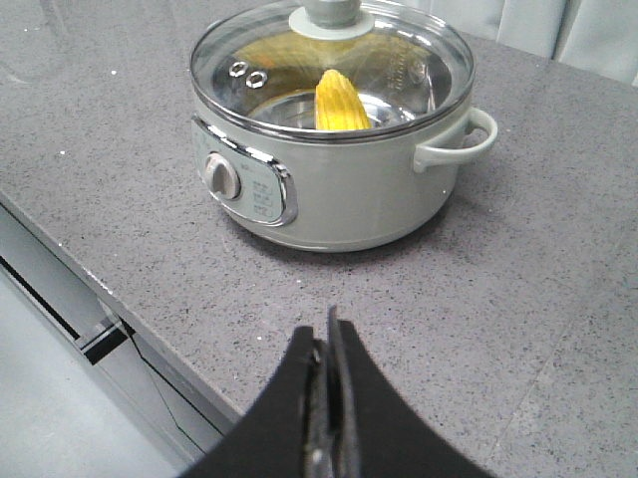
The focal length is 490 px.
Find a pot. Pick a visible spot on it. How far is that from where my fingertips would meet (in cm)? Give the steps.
Where the fingertips would meet: pixel (328, 362), depth ≈ 11.7 cm
Pot: pixel (309, 188), depth ≈ 36.4 cm
Forward = object depth - fingertip depth = 36.4 - 11.7 = 24.7 cm
Right of the fingertips ≈ -0.8 cm
Down from the fingertips ≈ -6.1 cm
Straight-line distance = sqrt(forward^2 + right^2 + down^2) = sqrt(24.7^2 + (-0.8)^2 + (-6.1)^2) = 25.5 cm
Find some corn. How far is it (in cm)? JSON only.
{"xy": [340, 110], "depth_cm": 44.0}
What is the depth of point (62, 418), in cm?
117.4
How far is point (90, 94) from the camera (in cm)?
64.1
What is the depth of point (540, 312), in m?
0.401
